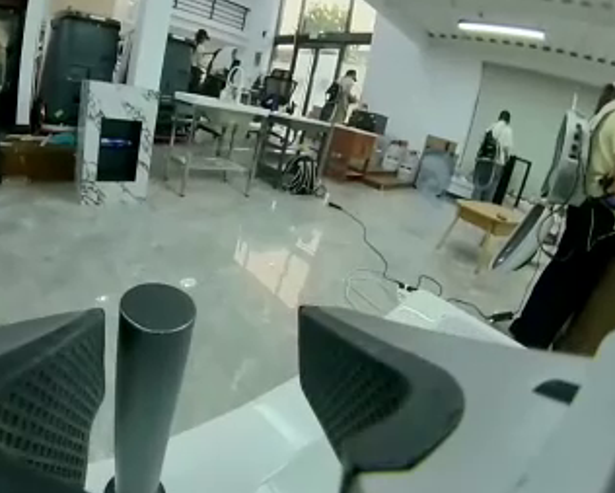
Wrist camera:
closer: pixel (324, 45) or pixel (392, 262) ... Pixel (392, 262).
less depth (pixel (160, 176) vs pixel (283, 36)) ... Pixel (160, 176).
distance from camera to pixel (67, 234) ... 122 cm.
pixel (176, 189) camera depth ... 226 cm.
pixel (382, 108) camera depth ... 585 cm.
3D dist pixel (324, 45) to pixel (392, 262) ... 533 cm.
